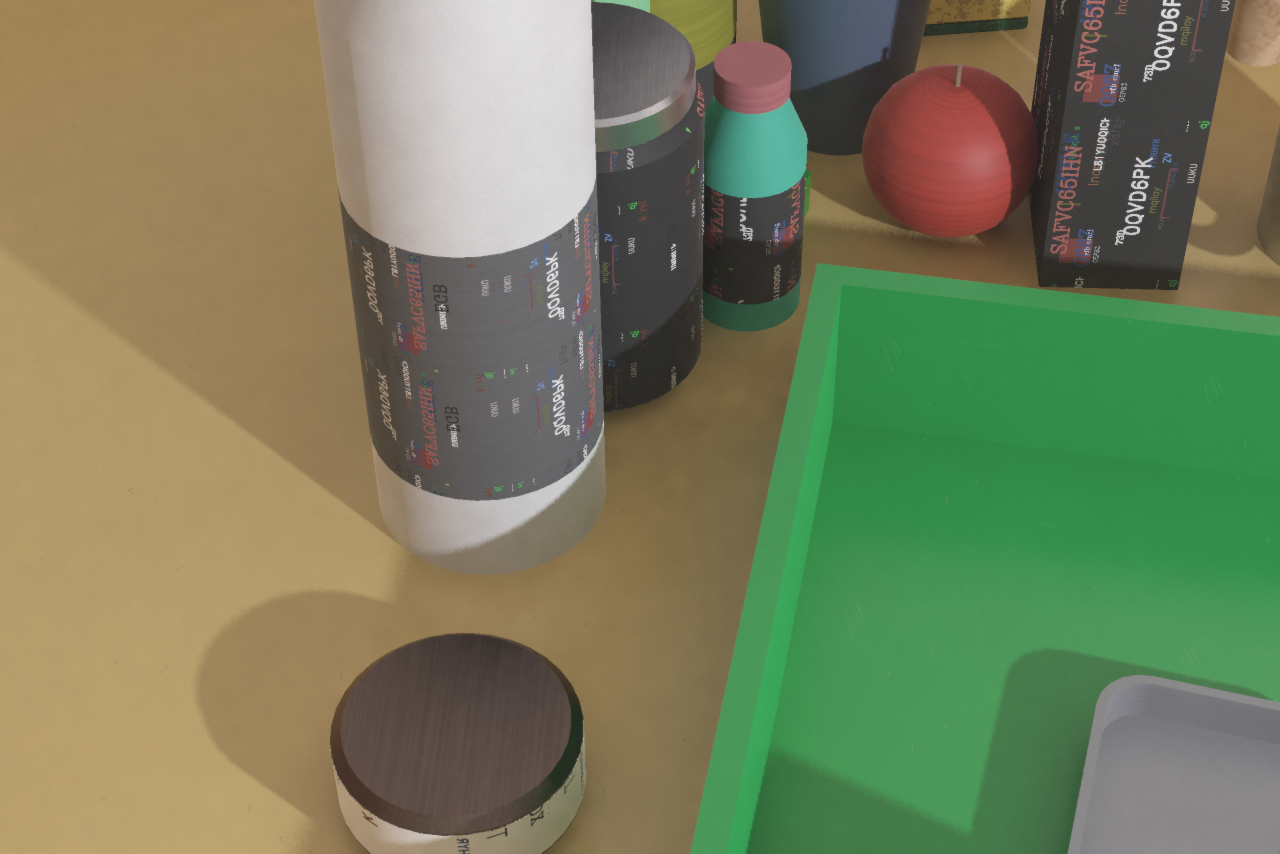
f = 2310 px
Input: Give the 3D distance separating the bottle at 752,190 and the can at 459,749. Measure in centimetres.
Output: About 26.8 cm apart.
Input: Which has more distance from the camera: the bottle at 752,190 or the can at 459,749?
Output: The bottle, by depth.
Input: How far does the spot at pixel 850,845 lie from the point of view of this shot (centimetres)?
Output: Maybe 77.4 cm.
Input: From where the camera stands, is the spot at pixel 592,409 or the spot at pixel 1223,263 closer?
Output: The spot at pixel 592,409 is closest.
